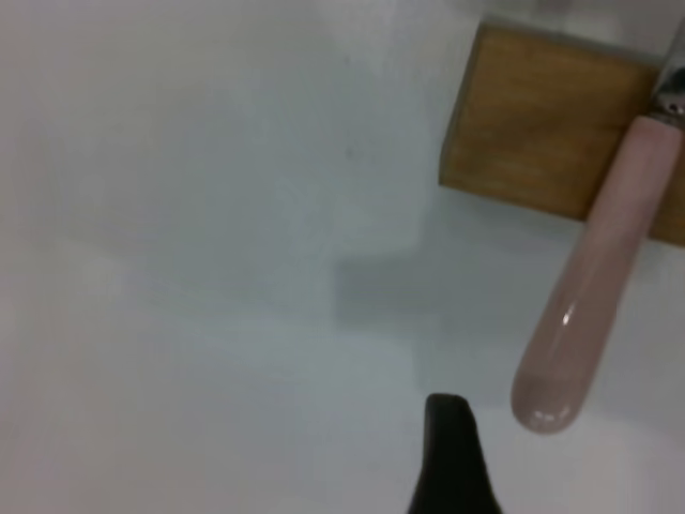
The distance between the lens and pixel (x=457, y=154) is 13.8 centimeters.
The depth of pixel (x=558, y=186) is 13.6 centimeters.
Comparing pixel (x=307, y=220) with pixel (x=597, y=271), the nearer to the camera is pixel (x=597, y=271).
The range from the camera to pixel (x=620, y=151) is 12.7 centimeters.
The segment joining pixel (x=597, y=271) and pixel (x=558, y=186) has a length of 2.2 centimeters.
The camera sees pixel (x=382, y=394) at a depth of 18.8 centimeters.
Going straight from pixel (x=457, y=154) to pixel (x=382, y=394) covers 8.0 centimeters.
